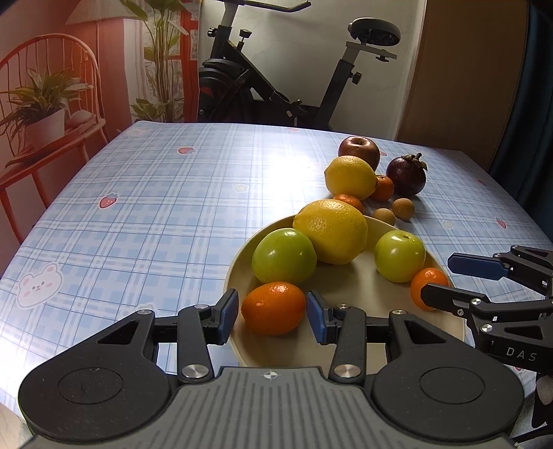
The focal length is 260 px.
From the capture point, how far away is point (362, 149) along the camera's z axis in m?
0.317

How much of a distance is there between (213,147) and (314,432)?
416mm

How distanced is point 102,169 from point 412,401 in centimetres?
44.3

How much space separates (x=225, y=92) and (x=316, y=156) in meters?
0.874

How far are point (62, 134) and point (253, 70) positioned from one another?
818 mm

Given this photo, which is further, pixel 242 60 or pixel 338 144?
pixel 242 60

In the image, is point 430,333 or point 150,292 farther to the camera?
point 150,292

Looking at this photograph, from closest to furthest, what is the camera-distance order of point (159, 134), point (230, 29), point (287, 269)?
point (287, 269) → point (159, 134) → point (230, 29)

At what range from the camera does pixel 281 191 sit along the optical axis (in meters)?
0.315

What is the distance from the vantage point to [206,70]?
1.007 m

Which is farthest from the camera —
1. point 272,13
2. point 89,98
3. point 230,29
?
point 272,13

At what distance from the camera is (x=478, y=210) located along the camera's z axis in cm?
33.3

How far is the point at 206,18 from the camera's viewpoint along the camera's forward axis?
1.048 meters

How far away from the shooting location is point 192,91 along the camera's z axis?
0.982 m

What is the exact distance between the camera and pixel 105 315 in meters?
0.172

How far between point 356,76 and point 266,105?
42.3 cm

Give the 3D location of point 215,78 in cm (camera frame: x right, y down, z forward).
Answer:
(-26.0, -72.0, 102.4)

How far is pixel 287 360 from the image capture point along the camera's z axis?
0.510 ft

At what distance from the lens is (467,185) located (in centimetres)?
39.8

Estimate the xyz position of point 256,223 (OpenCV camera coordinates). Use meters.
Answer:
(-0.015, -0.011, 0.269)

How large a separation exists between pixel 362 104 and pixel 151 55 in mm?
1004

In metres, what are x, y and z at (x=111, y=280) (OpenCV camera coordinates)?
(-0.143, 0.042, 0.197)

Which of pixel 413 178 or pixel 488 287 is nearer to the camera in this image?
pixel 488 287
